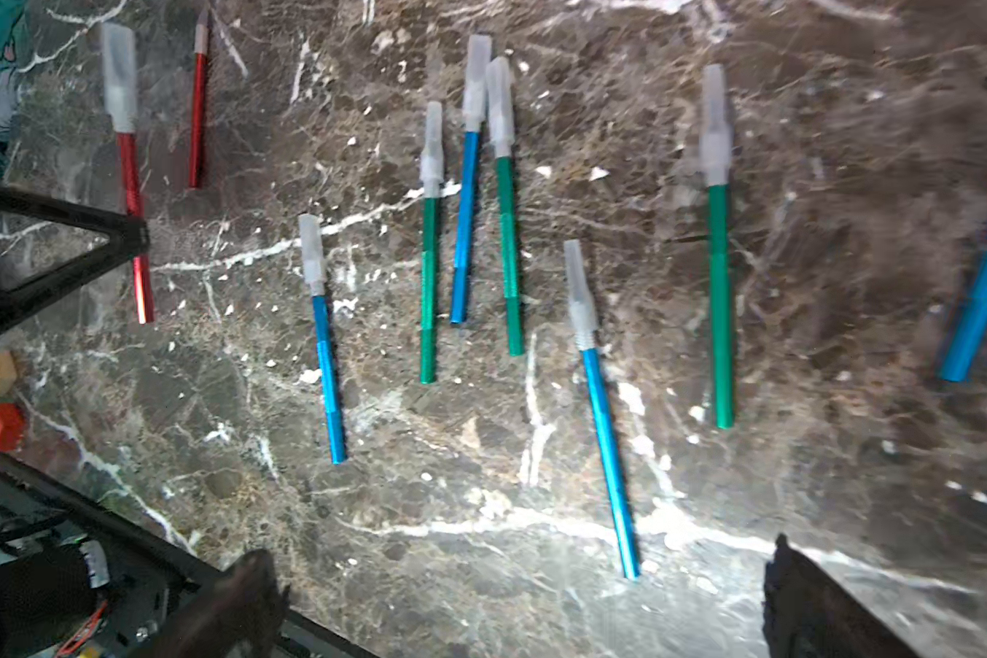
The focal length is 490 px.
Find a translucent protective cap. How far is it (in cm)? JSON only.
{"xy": [312, 248], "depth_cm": 30.8}
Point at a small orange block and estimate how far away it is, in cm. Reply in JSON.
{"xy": [6, 424], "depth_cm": 45.0}
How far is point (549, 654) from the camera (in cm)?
23.3
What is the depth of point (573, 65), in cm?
24.6
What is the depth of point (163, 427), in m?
0.369
